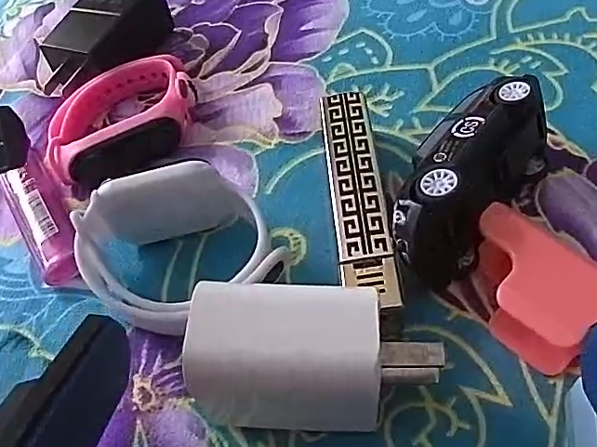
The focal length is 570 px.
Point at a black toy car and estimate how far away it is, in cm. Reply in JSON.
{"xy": [470, 165], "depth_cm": 15.4}
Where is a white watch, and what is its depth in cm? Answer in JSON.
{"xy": [168, 230], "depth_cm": 17.4}
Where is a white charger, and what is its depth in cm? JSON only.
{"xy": [285, 356], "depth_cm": 11.1}
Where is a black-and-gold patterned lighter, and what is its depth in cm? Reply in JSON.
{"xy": [359, 203], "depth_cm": 16.3}
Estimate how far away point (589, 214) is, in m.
0.173
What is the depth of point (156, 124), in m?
0.198
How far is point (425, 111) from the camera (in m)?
0.206
